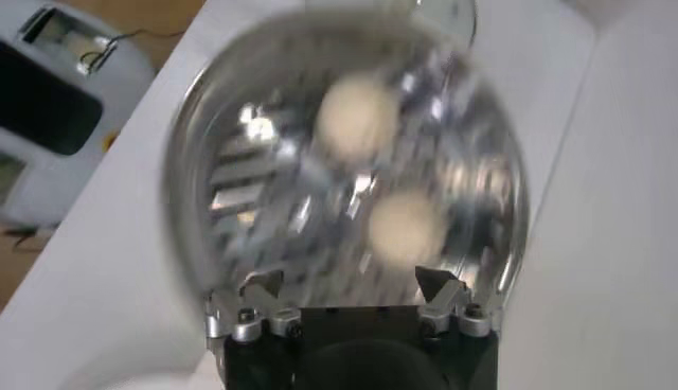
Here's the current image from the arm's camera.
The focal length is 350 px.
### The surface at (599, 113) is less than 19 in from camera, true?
No

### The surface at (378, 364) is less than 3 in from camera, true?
No

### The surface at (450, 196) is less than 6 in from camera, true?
No

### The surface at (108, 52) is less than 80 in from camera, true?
Yes

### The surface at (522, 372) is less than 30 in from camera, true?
Yes

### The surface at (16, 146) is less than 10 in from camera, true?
No

